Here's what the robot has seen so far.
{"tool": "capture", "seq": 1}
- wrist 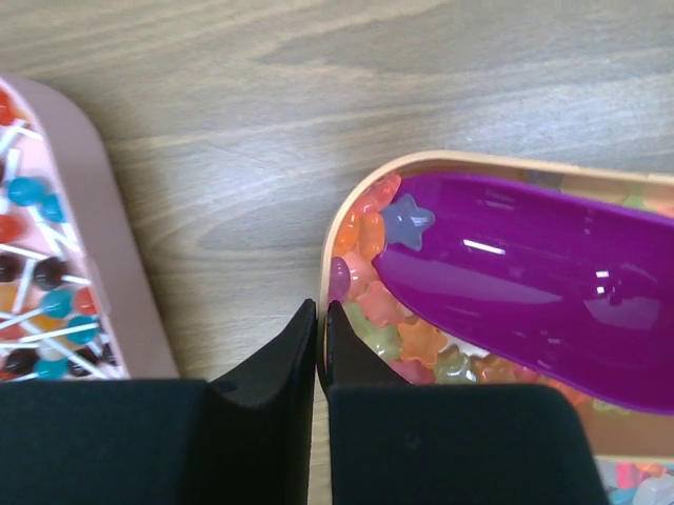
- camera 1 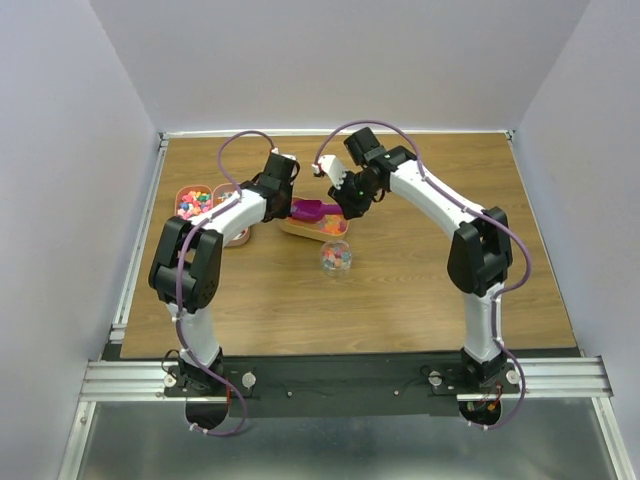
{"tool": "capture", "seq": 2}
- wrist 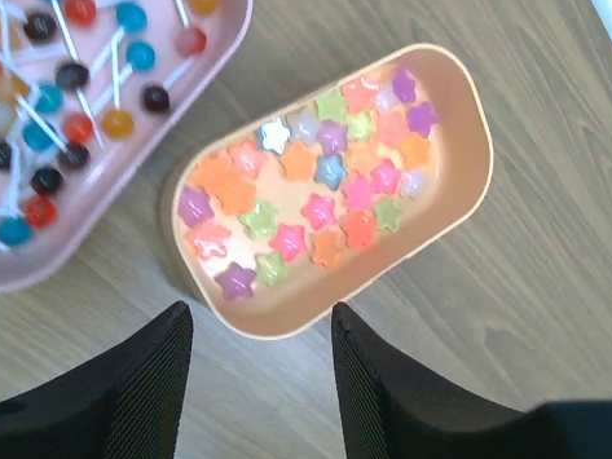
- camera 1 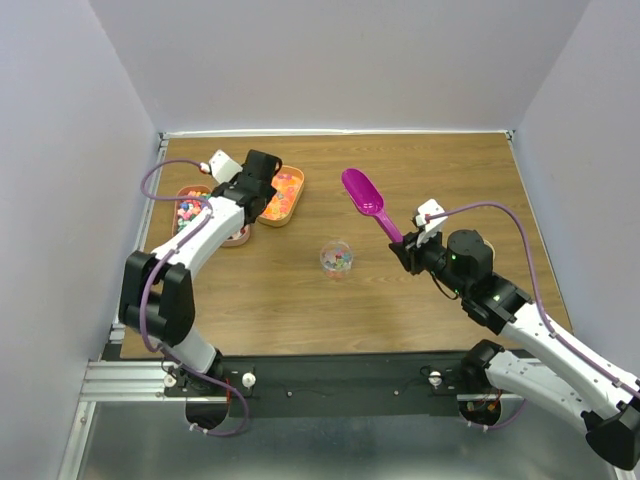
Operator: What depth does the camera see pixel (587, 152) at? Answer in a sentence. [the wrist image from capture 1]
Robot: The distance between the camera and pixel (587, 152) comes out to 18.2 centimeters.
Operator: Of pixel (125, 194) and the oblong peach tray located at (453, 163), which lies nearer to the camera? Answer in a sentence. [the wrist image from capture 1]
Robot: Pixel (125, 194) and the oblong peach tray located at (453, 163) differ in depth, and the closer of them is the oblong peach tray located at (453, 163).
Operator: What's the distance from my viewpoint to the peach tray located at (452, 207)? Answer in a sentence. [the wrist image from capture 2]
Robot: The z-distance from the camera to the peach tray located at (452, 207) is 31.9 centimeters.
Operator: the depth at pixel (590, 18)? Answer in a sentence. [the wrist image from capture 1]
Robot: The z-distance from the camera to pixel (590, 18) is 17.1 centimeters.
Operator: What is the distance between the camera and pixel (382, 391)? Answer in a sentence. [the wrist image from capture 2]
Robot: Pixel (382, 391) is at a depth of 8.3 centimeters.
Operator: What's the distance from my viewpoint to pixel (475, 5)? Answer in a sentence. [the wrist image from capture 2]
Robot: Pixel (475, 5) sits 34.4 centimeters from the camera.
